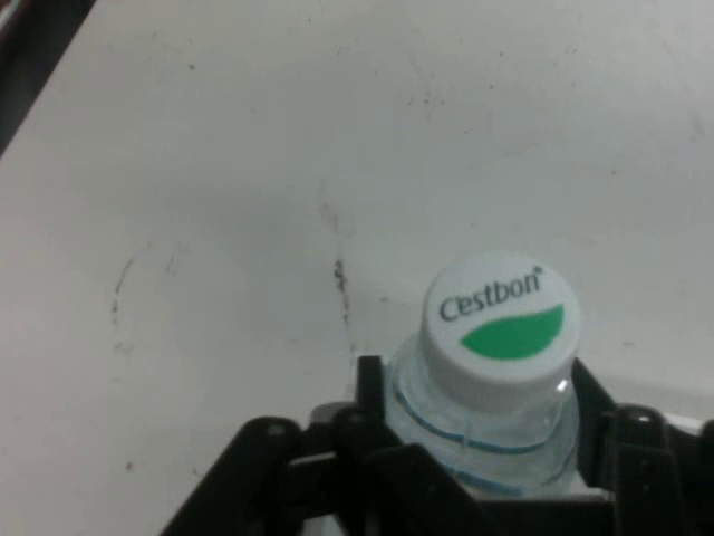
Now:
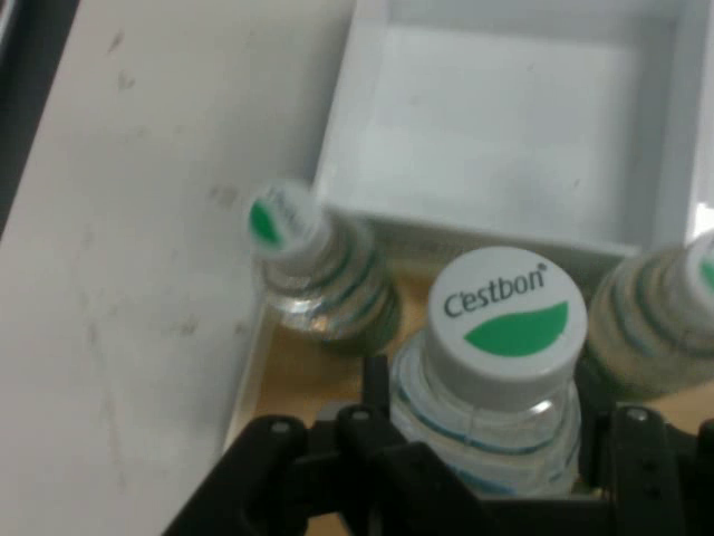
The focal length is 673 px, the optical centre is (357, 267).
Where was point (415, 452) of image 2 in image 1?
on the gripper
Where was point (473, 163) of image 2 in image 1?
out of view
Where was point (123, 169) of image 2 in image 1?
out of view
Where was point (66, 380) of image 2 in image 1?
out of view
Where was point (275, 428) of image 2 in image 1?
on the gripper
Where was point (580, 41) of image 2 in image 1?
out of view
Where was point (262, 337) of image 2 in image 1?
out of view
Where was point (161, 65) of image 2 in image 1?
out of view
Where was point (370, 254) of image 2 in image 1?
out of view
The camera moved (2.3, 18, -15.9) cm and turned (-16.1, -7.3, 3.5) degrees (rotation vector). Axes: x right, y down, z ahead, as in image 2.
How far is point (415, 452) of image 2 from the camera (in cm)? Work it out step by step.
In image 1: it moves with the camera, so can't triangulate
Depth ≈ 11.3 cm
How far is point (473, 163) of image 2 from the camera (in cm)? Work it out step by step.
In image 1: out of view, so can't triangulate
Depth ≈ 44.0 cm
